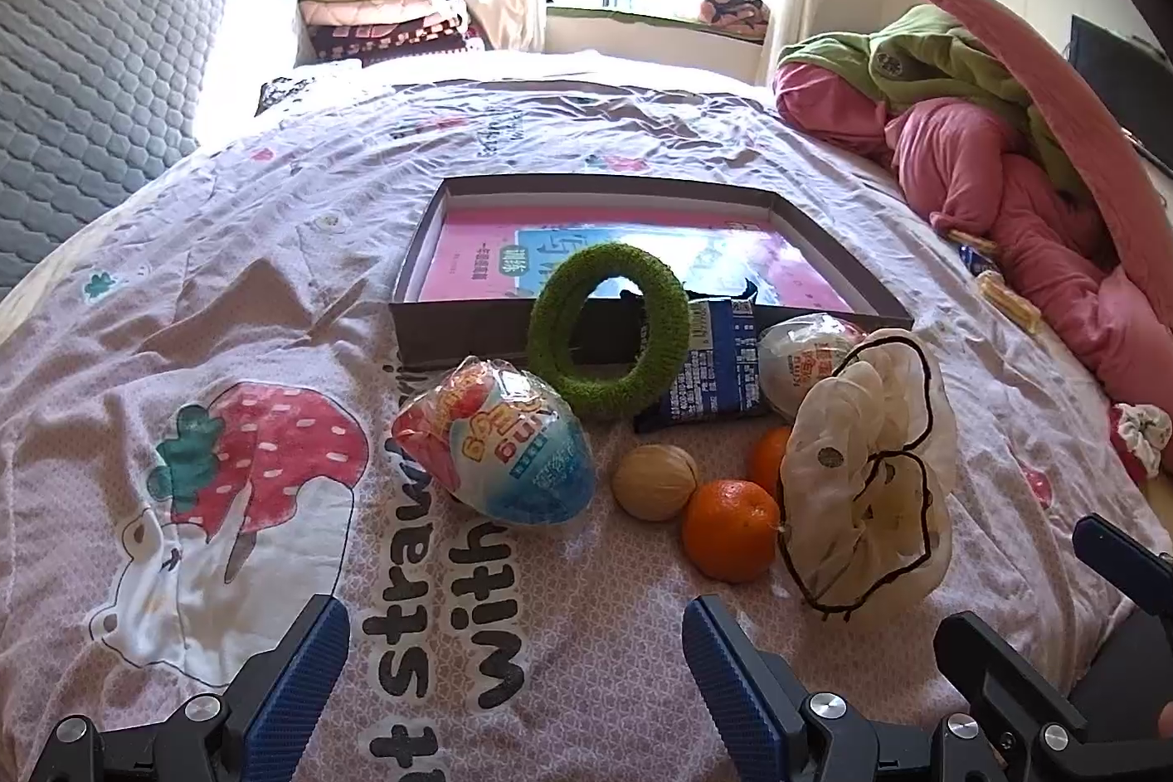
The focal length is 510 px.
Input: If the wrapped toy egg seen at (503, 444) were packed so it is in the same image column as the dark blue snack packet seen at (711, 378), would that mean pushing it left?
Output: no
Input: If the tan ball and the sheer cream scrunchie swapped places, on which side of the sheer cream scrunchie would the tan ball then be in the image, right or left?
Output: right
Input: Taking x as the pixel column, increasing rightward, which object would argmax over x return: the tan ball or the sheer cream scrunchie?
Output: the sheer cream scrunchie
